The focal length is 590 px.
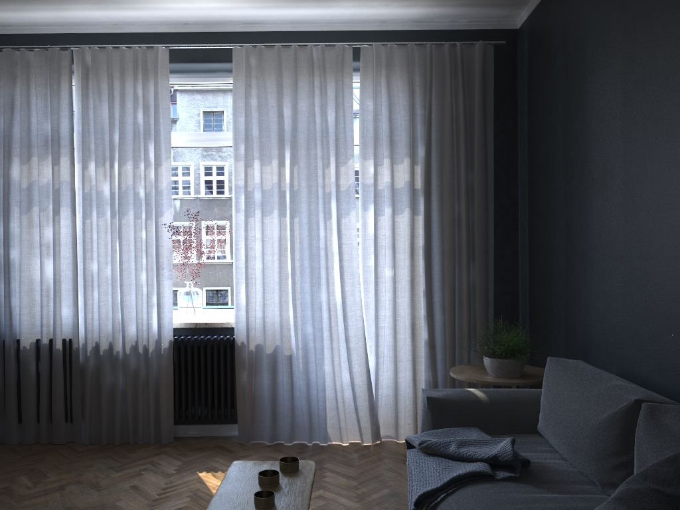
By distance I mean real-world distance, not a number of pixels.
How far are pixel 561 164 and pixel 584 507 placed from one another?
6.87 ft

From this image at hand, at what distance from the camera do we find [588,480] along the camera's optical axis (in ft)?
7.56

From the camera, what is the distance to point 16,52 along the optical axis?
4126 millimetres

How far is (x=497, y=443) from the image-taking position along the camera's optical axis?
2542mm

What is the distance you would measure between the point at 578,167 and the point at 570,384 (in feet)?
4.28

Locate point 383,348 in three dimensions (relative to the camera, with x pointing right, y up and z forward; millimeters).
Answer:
(303, -589, 4103)

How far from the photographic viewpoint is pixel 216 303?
14.8 feet

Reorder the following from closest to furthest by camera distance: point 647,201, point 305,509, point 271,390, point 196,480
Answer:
point 305,509, point 647,201, point 196,480, point 271,390

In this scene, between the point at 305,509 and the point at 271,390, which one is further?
the point at 271,390

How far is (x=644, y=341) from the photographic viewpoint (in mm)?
2573

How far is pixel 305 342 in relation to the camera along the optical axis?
4.11 m

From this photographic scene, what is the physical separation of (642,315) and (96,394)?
3491 millimetres

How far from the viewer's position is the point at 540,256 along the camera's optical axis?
3.88 m

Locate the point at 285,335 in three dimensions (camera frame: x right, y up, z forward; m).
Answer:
(-0.38, -0.49, 4.09)

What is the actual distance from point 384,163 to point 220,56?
56.5 inches

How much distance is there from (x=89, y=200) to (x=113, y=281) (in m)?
0.58

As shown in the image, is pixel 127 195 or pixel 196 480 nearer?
pixel 196 480

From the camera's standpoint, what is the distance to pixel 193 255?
4518 mm

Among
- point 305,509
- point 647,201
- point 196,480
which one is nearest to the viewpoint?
point 305,509

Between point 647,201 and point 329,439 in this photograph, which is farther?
point 329,439

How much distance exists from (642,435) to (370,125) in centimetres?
280

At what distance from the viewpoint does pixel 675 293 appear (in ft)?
7.65

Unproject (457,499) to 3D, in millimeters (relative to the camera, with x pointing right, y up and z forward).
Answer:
(448, -893, 2240)
